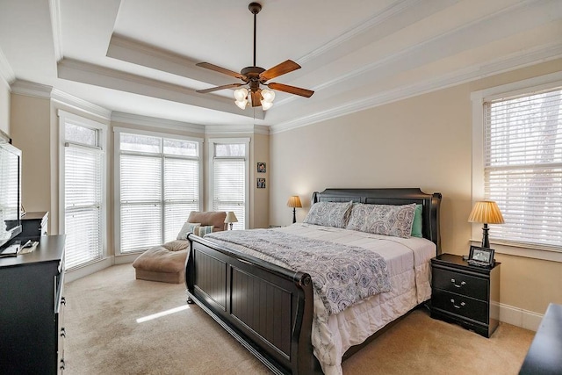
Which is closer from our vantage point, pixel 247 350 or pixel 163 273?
pixel 247 350

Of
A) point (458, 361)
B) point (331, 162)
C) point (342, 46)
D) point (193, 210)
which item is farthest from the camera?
point (193, 210)

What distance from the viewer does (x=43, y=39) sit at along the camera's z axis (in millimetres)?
2463

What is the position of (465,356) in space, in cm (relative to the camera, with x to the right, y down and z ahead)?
(157, 143, 232)

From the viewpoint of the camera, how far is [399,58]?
3.12m

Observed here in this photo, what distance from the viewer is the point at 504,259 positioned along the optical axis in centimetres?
294

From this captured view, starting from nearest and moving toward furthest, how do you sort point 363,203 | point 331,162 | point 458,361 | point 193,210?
point 458,361 < point 363,203 < point 331,162 < point 193,210

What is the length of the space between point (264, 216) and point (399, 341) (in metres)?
3.83

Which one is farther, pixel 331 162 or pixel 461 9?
pixel 331 162

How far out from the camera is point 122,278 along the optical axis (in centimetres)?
419

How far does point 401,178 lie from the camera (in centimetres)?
379

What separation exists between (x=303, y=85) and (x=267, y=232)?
7.33 feet

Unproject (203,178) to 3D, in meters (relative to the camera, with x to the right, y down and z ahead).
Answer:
(-1.69, -0.19, 5.95)

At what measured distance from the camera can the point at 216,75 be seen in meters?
3.89

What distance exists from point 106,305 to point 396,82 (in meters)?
4.54

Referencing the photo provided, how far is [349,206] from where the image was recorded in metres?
3.96

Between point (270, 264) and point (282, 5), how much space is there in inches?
90.6

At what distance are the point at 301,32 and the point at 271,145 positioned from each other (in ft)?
10.5

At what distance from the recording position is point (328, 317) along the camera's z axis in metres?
1.86

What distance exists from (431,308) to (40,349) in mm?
3376

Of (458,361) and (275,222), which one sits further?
(275,222)

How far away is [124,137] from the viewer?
198 inches

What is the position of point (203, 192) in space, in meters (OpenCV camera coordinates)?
(-1.69, 0.11, 5.96)
